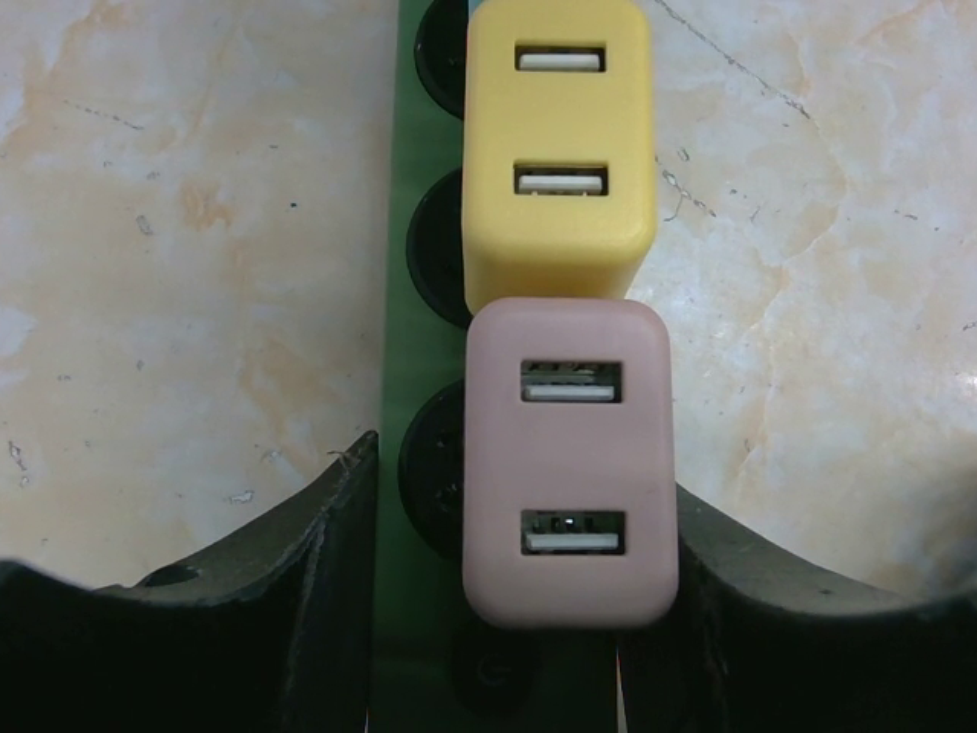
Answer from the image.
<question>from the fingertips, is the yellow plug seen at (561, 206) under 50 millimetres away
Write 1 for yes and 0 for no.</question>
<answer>0</answer>
